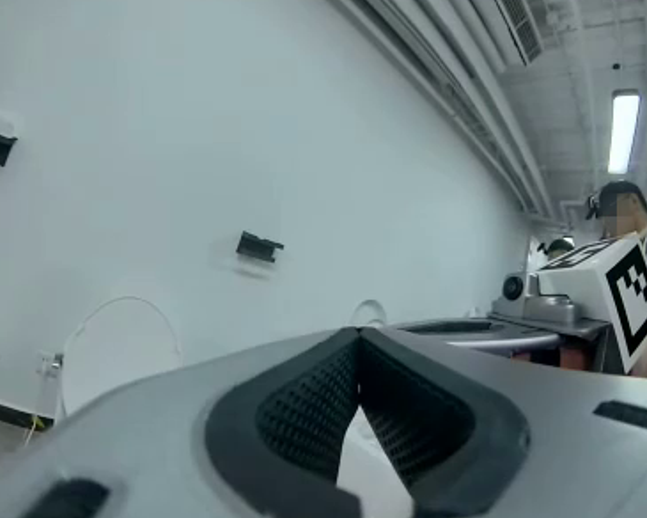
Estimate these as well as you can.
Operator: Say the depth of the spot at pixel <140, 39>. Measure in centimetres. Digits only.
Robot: 71.6
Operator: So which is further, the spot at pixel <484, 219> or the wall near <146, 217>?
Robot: spot at pixel <484, 219>
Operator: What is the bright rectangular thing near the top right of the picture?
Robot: A ceiling light
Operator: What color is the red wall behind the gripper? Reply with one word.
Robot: White
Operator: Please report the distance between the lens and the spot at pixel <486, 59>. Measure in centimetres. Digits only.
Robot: 123.5
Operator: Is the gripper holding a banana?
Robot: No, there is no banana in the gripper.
